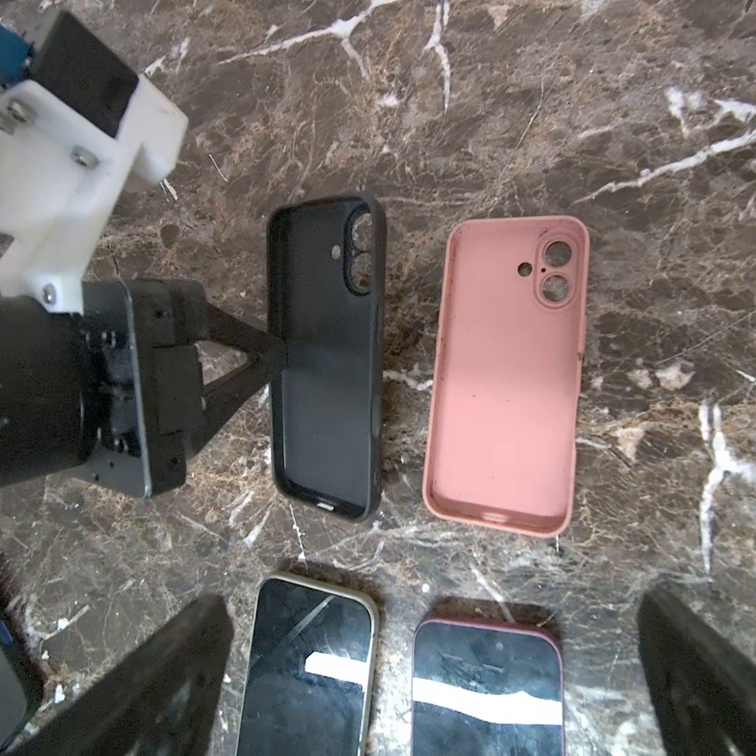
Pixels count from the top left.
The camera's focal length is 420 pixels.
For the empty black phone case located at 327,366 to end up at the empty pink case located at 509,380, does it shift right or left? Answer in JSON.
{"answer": "right"}

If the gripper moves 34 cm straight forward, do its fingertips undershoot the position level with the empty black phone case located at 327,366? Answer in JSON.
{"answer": false}

